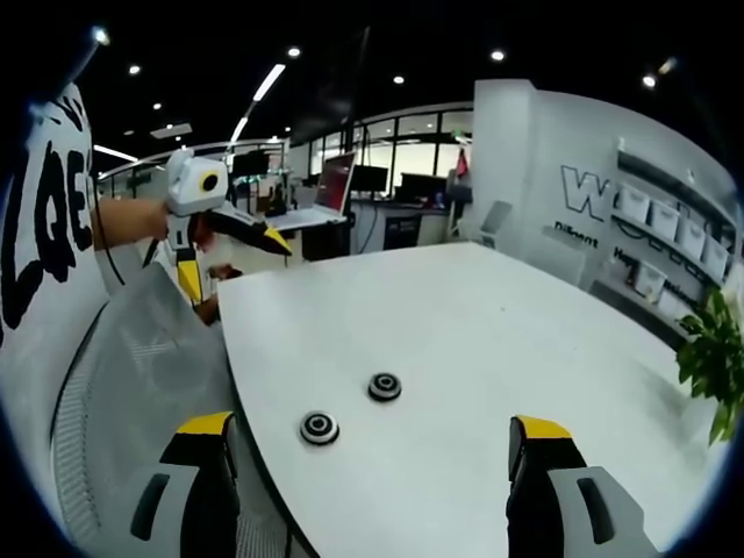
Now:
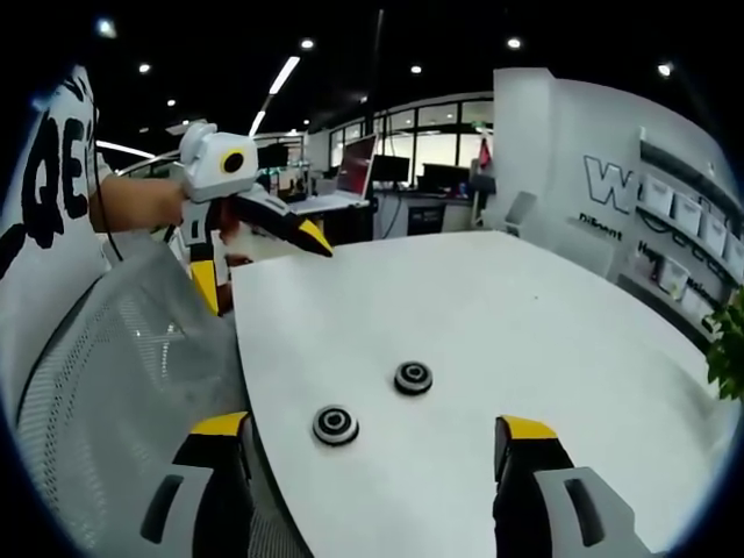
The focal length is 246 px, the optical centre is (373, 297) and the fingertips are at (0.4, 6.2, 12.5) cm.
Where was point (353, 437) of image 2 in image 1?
[335, 438]
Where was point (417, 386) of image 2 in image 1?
[388, 394]
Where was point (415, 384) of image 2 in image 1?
[386, 392]
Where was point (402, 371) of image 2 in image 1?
[375, 381]
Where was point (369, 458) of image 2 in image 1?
[349, 458]
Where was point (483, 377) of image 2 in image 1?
[450, 385]
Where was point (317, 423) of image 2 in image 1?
[304, 426]
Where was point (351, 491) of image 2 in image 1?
[335, 484]
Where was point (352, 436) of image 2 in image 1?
[334, 437]
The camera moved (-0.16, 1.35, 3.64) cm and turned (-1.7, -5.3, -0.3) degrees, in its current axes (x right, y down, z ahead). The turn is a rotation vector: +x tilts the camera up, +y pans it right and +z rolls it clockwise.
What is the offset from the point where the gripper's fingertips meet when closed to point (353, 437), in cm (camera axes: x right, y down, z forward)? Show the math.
Same point in image 1: (335, 438)
Lens distortion: too large to triangulate
Depth by eye ≈ 20.5 cm
Right of the camera ≈ -1.9 cm
Down from the camera ≈ 13.2 cm
Offset = (right, down, depth) − fingertips = (-1.9, 13.2, 20.5) − (0.4, 6.2, 12.5) = (-2.3, 7.0, 8.0) cm
Between the fingers? no
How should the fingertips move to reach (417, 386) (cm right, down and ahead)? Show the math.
Same point in image 1: (388, 394)
Lens distortion: small
With the camera's turn undone = (388, 394) rotated by (1.7, 5.3, 0.3) degrees = (410, 387)
Parallax in x = 410 − 417 = -7 px, too small to triangulate
Depth by eye ≈ 25.1 cm
Right of the camera ≈ 4.8 cm
Down from the camera ≈ 9.6 cm
Offset = (right, down, depth) − fingertips = (4.8, 9.6, 25.1) − (0.4, 6.2, 12.5) = (4.4, 3.4, 12.6) cm
Between the fingers? no
